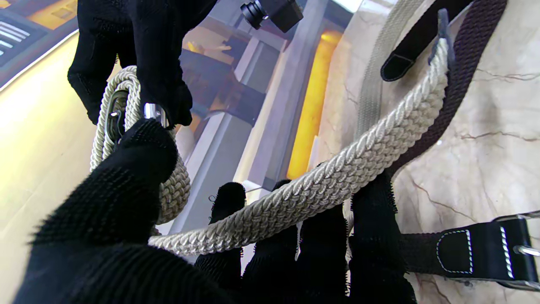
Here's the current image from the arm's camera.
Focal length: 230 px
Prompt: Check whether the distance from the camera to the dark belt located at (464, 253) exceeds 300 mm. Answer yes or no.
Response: No

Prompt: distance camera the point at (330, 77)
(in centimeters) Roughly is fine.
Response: 71

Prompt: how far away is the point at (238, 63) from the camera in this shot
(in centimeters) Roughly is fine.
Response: 65

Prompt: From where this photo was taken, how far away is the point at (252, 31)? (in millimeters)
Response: 729

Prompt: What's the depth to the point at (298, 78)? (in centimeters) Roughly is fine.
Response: 70

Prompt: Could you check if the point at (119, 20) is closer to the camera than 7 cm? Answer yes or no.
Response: No

